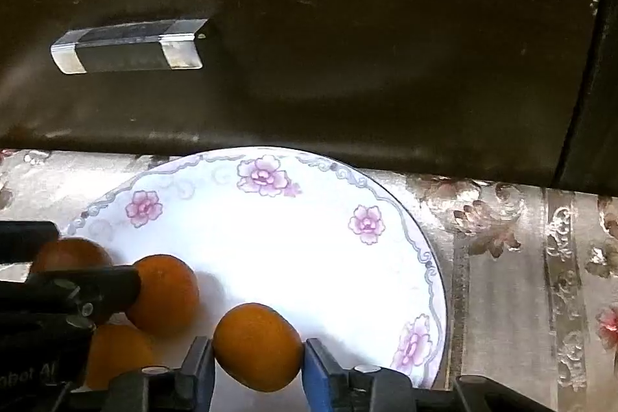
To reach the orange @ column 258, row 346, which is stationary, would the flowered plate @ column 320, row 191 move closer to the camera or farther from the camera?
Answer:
closer
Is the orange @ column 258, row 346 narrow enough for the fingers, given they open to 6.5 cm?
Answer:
yep
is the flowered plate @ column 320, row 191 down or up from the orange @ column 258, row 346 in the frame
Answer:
up
